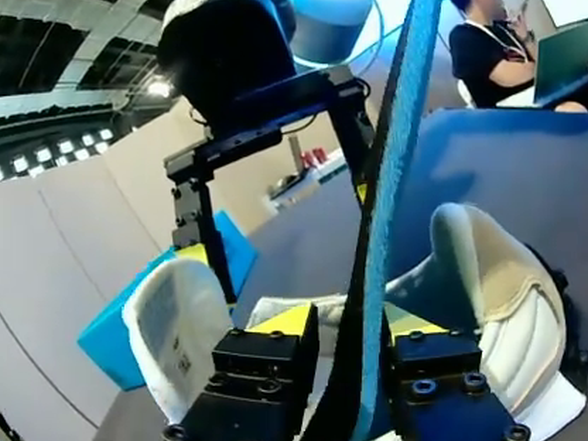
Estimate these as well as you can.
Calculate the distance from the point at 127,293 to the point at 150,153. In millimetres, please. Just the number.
2140

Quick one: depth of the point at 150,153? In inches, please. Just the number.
95.8

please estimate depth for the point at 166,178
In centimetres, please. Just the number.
248.7

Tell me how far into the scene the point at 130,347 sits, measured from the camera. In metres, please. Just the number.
0.410

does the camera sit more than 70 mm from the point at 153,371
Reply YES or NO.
YES.

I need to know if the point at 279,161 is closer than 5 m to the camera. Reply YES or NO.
YES.

